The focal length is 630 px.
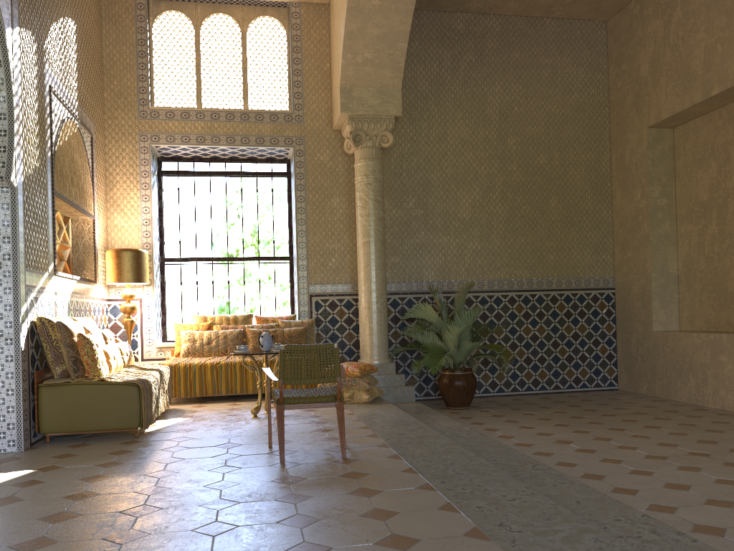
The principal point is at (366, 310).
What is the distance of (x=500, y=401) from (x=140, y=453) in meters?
7.95

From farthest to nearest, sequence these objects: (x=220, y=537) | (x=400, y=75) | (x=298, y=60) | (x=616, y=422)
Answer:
(x=298, y=60) → (x=400, y=75) → (x=616, y=422) → (x=220, y=537)

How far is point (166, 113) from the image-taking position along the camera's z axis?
1259 centimetres

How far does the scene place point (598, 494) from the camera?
5.73m

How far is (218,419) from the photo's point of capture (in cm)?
946

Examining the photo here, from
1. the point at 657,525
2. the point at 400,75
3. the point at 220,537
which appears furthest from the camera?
the point at 400,75

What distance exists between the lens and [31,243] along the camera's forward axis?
7.97 m

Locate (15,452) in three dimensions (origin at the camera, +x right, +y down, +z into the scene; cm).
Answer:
(-412, 166, 745)

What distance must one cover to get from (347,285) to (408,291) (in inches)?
52.3

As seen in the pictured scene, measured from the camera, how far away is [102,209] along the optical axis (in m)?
12.0

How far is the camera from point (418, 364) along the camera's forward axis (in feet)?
39.4

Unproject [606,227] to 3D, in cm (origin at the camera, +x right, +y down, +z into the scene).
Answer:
(541, -189, 1433)

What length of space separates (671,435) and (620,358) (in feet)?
17.4

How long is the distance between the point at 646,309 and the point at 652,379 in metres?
1.46

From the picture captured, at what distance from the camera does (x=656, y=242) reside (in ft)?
42.9

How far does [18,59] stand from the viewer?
304 inches

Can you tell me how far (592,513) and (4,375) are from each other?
6527mm

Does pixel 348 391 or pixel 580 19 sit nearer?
pixel 348 391

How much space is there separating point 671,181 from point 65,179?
1145 centimetres

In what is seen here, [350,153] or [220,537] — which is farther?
[350,153]

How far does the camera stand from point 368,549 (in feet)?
13.2

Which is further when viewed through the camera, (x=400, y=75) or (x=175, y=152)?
(x=175, y=152)

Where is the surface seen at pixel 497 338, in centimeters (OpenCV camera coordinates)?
(285, 61, 1382)
